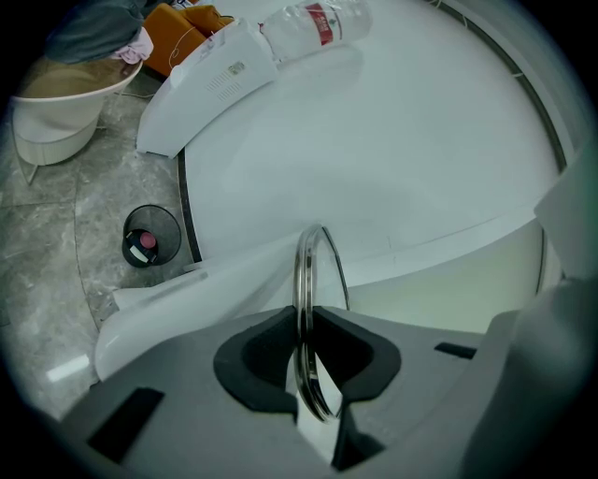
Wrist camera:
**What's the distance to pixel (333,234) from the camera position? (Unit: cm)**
49.8 centimetres.

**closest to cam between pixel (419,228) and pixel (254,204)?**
Pixel (419,228).

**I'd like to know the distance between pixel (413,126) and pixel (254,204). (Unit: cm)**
71.5 centimetres.

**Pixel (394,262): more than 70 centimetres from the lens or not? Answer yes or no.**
No.

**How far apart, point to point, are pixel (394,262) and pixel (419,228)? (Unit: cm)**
14.8 centimetres.

